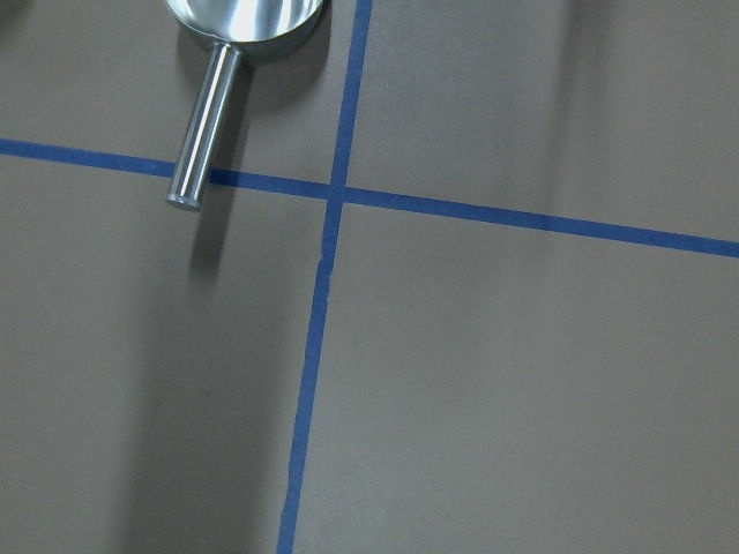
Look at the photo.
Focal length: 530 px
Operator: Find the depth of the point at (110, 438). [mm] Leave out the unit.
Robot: 336
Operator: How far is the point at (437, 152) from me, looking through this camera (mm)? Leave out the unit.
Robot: 347
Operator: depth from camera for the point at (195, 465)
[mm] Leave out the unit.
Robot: 337
